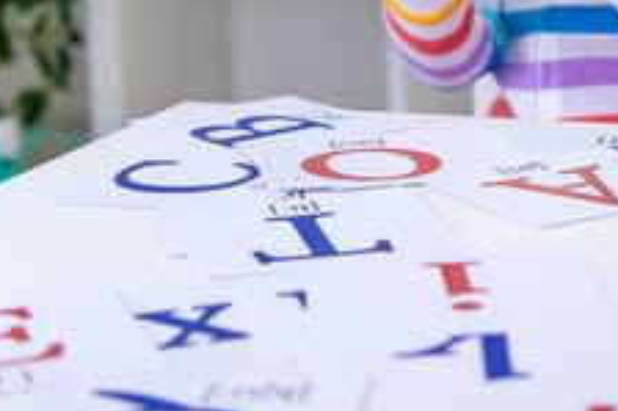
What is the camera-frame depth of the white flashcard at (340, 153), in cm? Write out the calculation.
Edges: (242, 151), (461, 141)
True size across the view ≈ 10.2 cm
Apparent size = √((461 - 242)² + (151 - 141)²) = 219 px
Focal length ≈ 1750 px
Distance from the camera = focal length × true size / apparent size = 1750 × 10.2 / 219 = 81.5 cm
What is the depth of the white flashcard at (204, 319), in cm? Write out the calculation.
Edges: (132, 318), (306, 310)
True size across the view ≈ 5.8 cm
Apparent size = √((306 - 132)² + (318 - 310)²) = 174 px
Distance from the camera = focal length × true size / apparent size = 1750 × 5.8 / 174 = 58.3 cm
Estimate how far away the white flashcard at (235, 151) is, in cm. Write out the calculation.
Edges: (62, 182), (375, 114)
True size across the view ≈ 15.3 cm
Apparent size = √((375 - 62)² + (182 - 114)²) = 320 px
Distance from the camera = focal length × true size / apparent size = 1750 × 15.3 / 320 = 83.7 cm
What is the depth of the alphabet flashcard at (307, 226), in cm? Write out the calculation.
Edges: (158, 241), (439, 216)
True size across the view ≈ 11.1 cm
Apparent size = √((439 - 158)² + (241 - 216)²) = 282 px
Distance from the camera = focal length × true size / apparent size = 1750 × 11.1 / 282 = 68.9 cm
